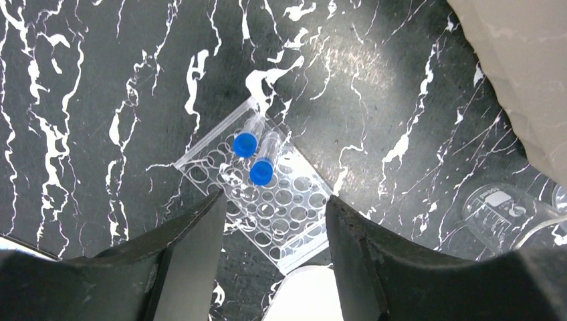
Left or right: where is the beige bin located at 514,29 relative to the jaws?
right

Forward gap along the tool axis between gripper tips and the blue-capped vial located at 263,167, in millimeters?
20 mm

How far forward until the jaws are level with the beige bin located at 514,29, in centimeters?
12.1 cm

